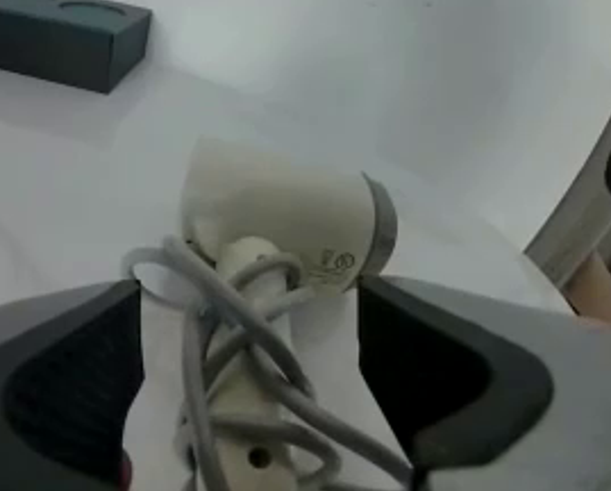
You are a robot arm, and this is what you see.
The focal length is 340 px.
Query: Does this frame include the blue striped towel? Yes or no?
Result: No
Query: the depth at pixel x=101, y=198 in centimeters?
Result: 20.6 cm
